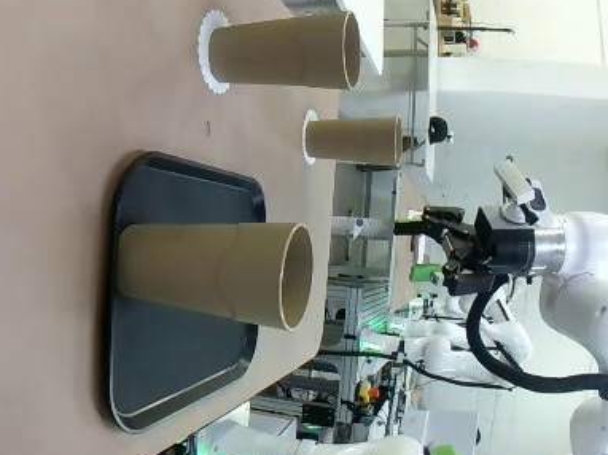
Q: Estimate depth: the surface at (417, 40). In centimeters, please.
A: 373.7 centimeters
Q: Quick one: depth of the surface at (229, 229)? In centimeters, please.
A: 45.4 centimeters
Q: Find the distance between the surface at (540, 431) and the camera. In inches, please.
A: 160.3 inches
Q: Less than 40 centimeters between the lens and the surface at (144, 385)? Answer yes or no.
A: no
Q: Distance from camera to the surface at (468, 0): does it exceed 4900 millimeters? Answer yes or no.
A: no
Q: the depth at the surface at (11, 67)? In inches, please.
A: 13.7 inches
